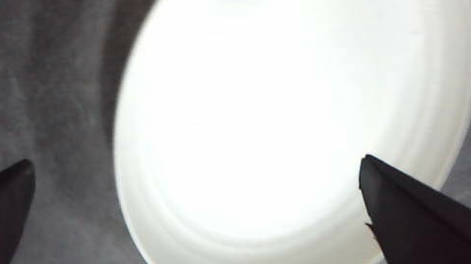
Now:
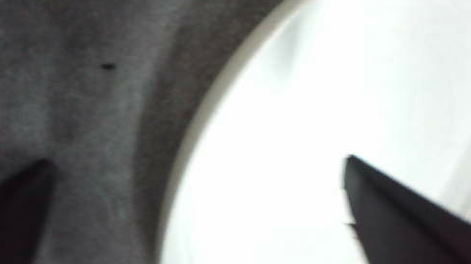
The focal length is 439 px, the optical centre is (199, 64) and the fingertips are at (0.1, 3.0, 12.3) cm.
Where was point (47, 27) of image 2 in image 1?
out of view
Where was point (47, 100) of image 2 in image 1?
[30, 17]
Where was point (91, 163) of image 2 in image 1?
[65, 73]
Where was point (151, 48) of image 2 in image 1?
out of view
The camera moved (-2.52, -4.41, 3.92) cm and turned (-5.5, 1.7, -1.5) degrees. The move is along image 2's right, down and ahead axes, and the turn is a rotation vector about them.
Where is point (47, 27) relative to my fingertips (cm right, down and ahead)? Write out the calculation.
In image 1: out of view, so can't triangulate
Depth by eye ~ 11.4 cm
Right of the camera = (x - centre x) * depth / focal length = (47 - 199) * 11.4 / 439 = -3.9 cm
Down from the camera = (y - centre y) * depth / focal length = (27 - 64) * 11.4 / 439 = -1.0 cm
From the fingertips = (right, down, depth) - fingertips = (-3.9, -1.0, 11.4) - (0.1, 3.0, 12.3) = (-4.0, -4.0, -0.9) cm
Between the fingers? no
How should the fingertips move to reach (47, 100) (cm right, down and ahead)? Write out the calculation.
In image 1: (30, 17)
Lens distortion: small
With the camera's turn undone = (30, 17) rotated by (5.5, -1.7, 1.5) degrees = (14, -32)
Disparity in y = -32 - 100 = -132 px
Pixels from centre = -32 - 64 = -96 px
Depth = (focal length * move down - pixels from centre * move ahead) / disparity = (439 * (-4.41) - (-96) * 3.92) / (-132) = (-1935.99 - (-376.32)) / (-132) = -1559.67 / (-132) = 11.8 cm
Right of the camera = (x - centre x) * depth / focal length = (47 - 199) * 11.8 / 439 = -4.1 cm
Down from the camera = (y - centre y) * depth / focal length = (100 - 64) * 11.8 / 439 = 1.0 cm
From the fingertips = (right, down, depth) - fingertips = (-4.1, 1.0, 11.8) - (0.1, 3.0, 12.3) = (-4.2, -2.0, -0.5) cm
Between the fingers? no
